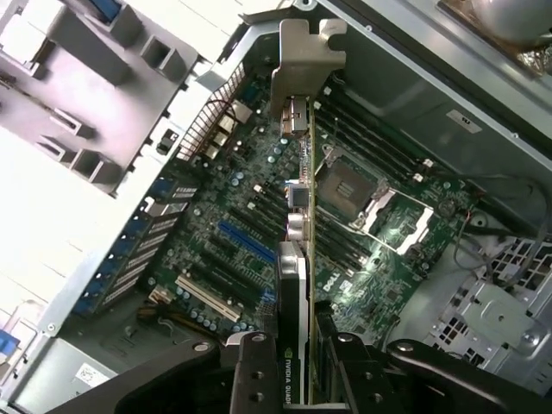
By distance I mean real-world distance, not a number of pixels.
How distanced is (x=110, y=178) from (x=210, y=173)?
121mm

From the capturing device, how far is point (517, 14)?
0.399 metres

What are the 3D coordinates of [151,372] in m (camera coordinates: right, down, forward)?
(-0.032, 0.041, 0.086)

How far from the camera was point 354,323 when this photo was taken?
41.7cm

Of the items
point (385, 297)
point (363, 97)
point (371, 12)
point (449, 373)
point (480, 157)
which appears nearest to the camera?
point (449, 373)

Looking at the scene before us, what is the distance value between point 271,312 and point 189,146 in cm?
23.8

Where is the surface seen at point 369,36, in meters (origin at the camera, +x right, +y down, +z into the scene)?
(0.071, -0.131, 0.253)

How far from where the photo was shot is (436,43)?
43.2 cm

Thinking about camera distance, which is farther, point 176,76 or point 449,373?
point 176,76

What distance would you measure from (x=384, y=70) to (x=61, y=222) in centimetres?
41.0

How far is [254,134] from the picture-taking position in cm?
40.4

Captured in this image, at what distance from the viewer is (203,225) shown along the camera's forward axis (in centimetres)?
40.9

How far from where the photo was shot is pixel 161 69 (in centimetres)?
37.5

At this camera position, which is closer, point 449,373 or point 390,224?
point 449,373

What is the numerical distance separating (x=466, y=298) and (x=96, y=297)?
359 mm

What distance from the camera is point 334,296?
41.6 cm

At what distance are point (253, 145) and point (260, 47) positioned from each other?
0.125 meters

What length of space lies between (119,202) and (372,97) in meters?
0.282

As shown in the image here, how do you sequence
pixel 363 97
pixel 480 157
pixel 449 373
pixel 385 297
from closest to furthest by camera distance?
1. pixel 449 373
2. pixel 480 157
3. pixel 363 97
4. pixel 385 297

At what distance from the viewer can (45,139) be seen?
0.396 meters

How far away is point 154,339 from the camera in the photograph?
340 mm

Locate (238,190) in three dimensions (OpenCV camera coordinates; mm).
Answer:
(-44, -25, 407)
